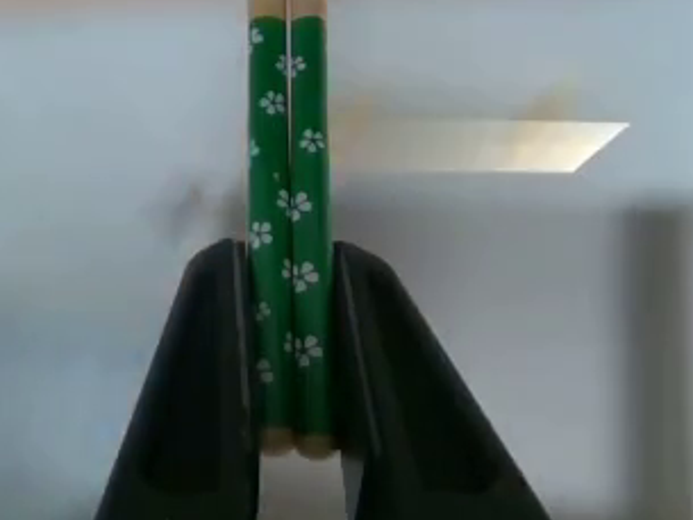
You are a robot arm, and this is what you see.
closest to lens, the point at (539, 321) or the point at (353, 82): The point at (353, 82).
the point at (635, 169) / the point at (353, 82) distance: 0.183 m.
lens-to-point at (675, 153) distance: 0.449 m.
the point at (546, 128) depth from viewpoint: 0.435 m.
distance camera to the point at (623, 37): 0.346 m.
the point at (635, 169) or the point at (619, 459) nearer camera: The point at (635, 169).
